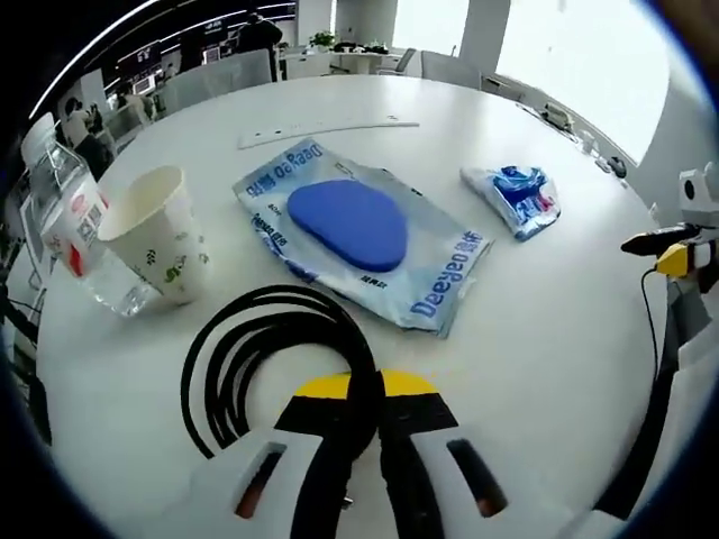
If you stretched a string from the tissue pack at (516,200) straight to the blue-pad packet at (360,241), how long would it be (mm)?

Going straight from the tissue pack at (516,200) to the blue-pad packet at (360,241) covers 184 millimeters.

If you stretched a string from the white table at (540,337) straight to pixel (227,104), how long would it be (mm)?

Going straight from the white table at (540,337) to pixel (227,104) covers 763 millimeters.

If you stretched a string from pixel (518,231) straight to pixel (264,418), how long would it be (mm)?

Going straight from pixel (518,231) to pixel (264,418) covers 253 millimeters.

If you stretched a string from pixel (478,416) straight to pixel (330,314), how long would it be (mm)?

Going straight from pixel (478,416) to pixel (330,314) covers 110 millimeters.

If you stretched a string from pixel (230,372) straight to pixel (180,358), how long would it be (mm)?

Going straight from pixel (230,372) to pixel (180,358) covers 46 millimeters.

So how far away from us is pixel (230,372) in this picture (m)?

In camera coordinates, pixel (230,372) has a depth of 0.111 meters.

